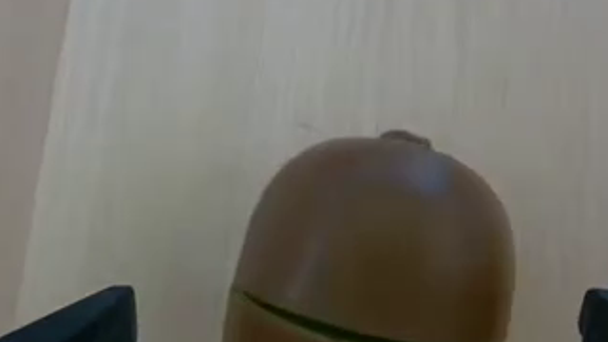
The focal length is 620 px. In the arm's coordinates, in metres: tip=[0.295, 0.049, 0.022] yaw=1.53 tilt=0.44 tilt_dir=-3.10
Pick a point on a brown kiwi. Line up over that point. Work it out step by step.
Brown kiwi: at (367, 322)
Going straight down, the gripper lands at: (360, 320)
Offset right in the picture: about 0.001 m
Offset up in the picture: about 0.001 m
Picture right, in the arm's axes = (cos(yaw), sin(yaw)) = (cos(1.53), sin(1.53)) = (0.041, 0.999)
Picture up, in the arm's axes = (-sin(yaw), cos(yaw)) = (-0.999, 0.041)
Move = offset right * picture right + offset up * picture up = 0.001 * (0.041, 0.999) + 0.001 * (-0.999, 0.041) = (-0.001, 0.001) m
Goal = tip + move = (0.295, 0.049) + (-0.001, 0.001) = (0.294, 0.050) m
Length of the move = sqrt((-0.001)^2 + 0.001^2) = 0.001 m
Lined up before moving (within 0.02 m)? 0.001 < 0.02, so yes
